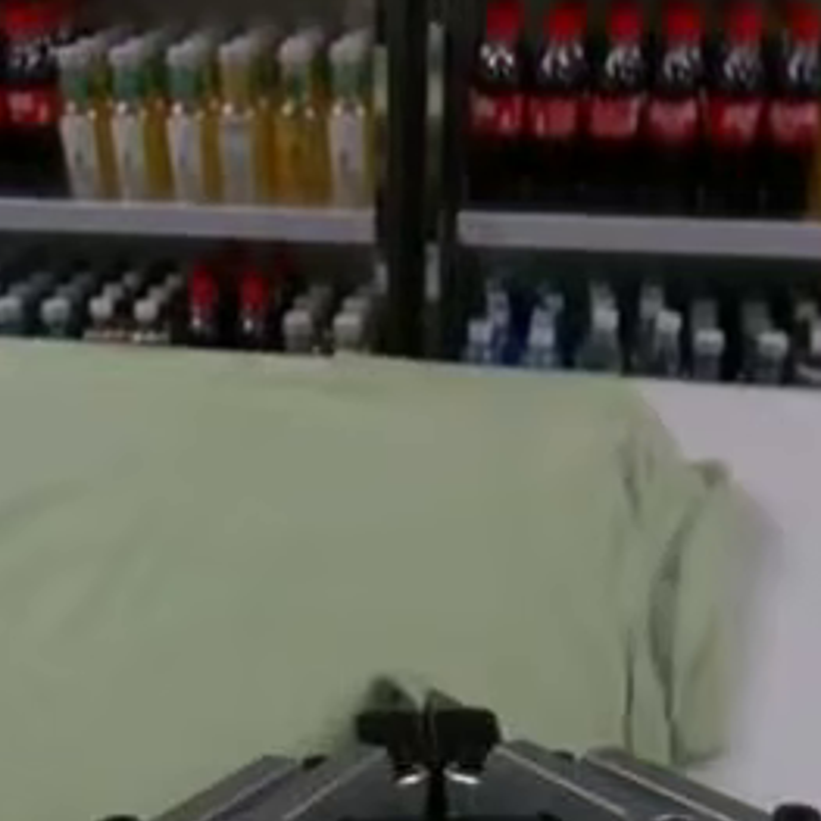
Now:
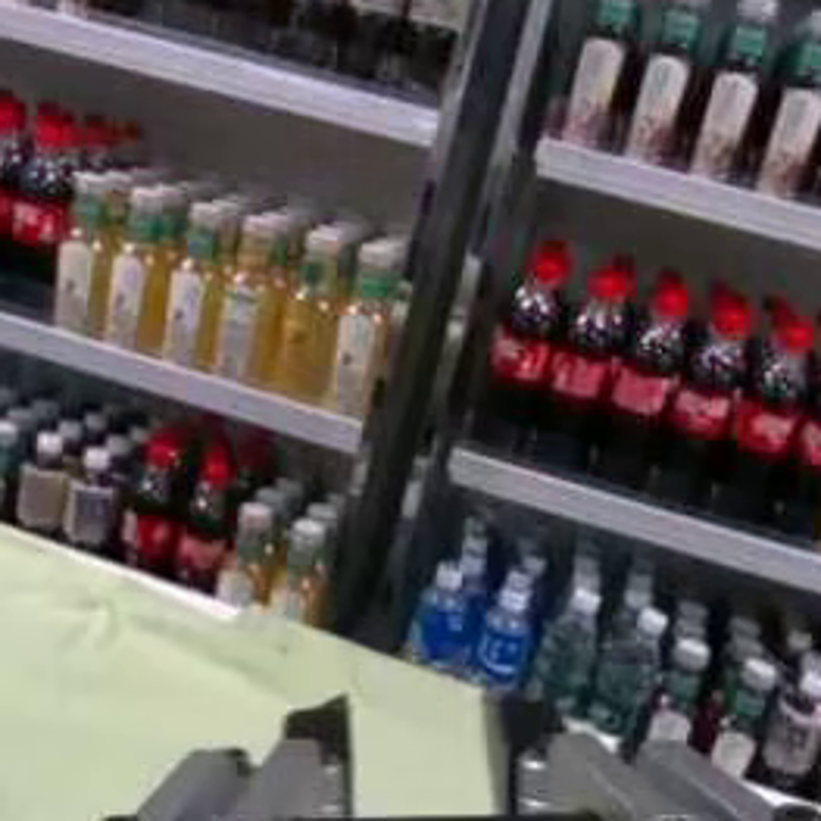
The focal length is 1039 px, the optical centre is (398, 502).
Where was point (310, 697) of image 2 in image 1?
[402, 400]
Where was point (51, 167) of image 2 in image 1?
[29, 50]
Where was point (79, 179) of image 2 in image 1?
[57, 55]
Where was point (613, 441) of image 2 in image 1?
[598, 171]
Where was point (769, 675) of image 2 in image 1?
[782, 344]
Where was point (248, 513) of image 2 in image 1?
[290, 322]
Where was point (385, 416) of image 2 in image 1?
[389, 203]
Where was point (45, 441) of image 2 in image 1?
[96, 306]
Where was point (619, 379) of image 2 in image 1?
[592, 109]
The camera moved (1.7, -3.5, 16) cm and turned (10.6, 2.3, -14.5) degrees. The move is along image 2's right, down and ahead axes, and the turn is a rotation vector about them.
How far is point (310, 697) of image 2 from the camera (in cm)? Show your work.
Same point in image 1: (402, 400)
Lens distortion: small
Without the rotation = (402, 400) rotated by (-10.6, -2.3, 14.5) degrees = (362, 590)
Shift in y = 590 - 697 = -107 px
Pixels from centre = 590 - 502 = 88 px
Depth = (focal length × move down - pixels from centre × move ahead) / shift = (1039 × (-3.5) - 88 × 16) / (-107) = (-3636.5 - 1408) / (-107) = -5044.5 / (-107) = 47.1 cm
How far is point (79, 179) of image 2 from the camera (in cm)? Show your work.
Same point in image 1: (57, 55)
Lens distortion: small
Without the rotation = (57, 55) rotated by (-10.6, -2.3, 14.5) degrees = (128, 192)
Shift in x = 128 - 79 = 49 px
Pixels from centre = 128 - 398 = -270 px
Depth = (focal length × move right - pixels from centre × move ahead) / shift = (1039 × 1.7 - (-270) × 16) / 49 = (1766.3 - (-4320)) / 49 = 6086.3 / 49 = 124.2 cm
